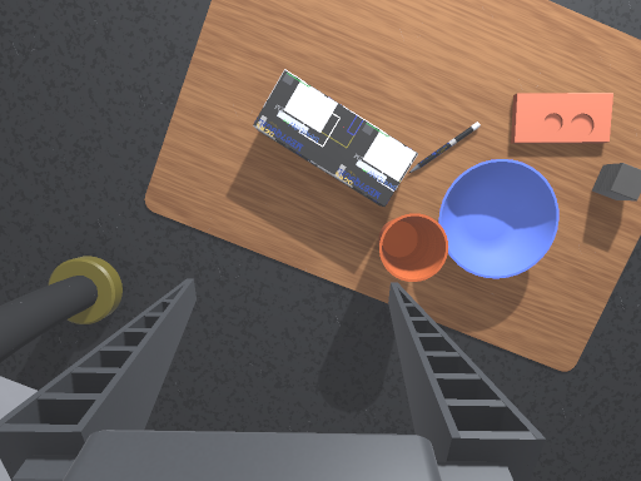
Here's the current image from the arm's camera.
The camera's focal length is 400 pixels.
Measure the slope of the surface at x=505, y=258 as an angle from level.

Approximately 45 degrees.

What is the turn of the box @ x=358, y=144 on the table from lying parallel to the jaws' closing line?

Approximately 30 degrees.

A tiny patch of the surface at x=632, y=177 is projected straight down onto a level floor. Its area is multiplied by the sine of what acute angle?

Approximately 90 degrees.

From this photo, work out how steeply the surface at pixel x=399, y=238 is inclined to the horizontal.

Approximately 0 degrees.

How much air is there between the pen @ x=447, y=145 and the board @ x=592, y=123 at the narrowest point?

Approximately 4 centimetres.

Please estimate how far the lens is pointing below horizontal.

Approximately 83 degrees.

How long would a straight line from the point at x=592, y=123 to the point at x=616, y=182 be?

Approximately 8 centimetres.

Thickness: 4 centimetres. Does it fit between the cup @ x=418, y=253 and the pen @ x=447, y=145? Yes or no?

Yes.

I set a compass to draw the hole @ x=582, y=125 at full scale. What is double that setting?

Approximately 3 centimetres.

